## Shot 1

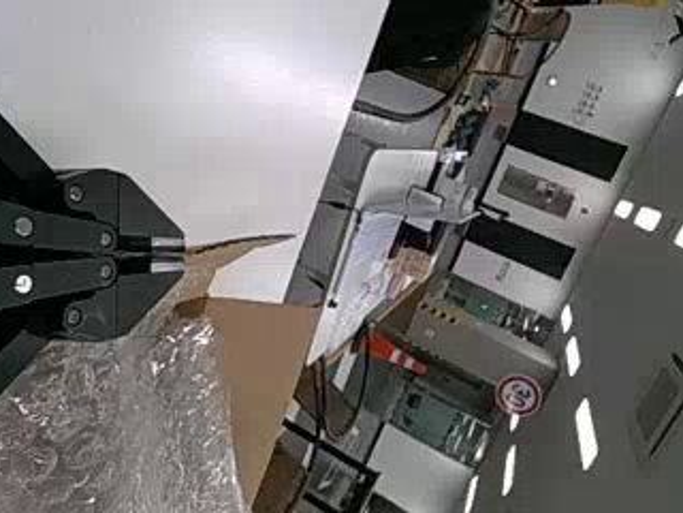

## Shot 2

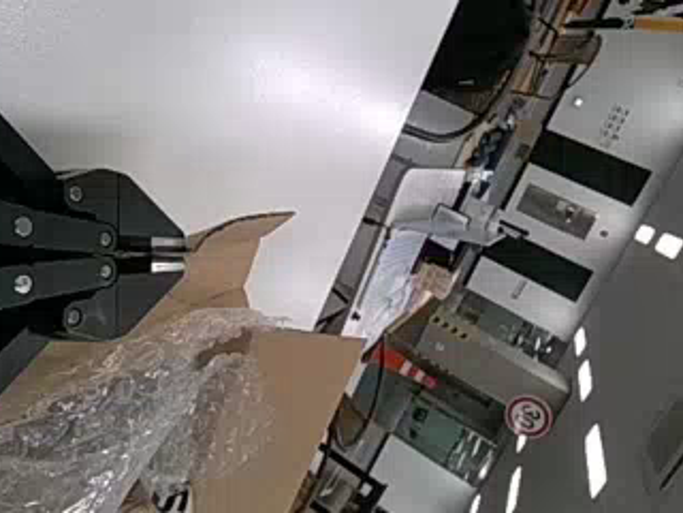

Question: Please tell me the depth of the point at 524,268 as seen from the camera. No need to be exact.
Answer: 32 ft

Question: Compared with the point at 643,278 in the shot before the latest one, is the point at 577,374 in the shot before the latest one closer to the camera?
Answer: No

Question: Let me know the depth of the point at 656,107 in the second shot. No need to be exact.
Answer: 26 ft

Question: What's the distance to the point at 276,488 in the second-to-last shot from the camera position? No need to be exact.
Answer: 6 ft

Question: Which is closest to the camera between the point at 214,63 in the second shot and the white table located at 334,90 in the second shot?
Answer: The point at 214,63 in the second shot

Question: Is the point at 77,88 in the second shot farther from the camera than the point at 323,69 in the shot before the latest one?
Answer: No

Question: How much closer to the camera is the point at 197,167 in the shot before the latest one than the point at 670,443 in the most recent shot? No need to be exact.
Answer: 10 ft

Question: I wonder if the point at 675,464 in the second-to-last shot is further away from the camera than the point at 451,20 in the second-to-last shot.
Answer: Yes

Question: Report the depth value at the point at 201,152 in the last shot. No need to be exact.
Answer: 1 ft

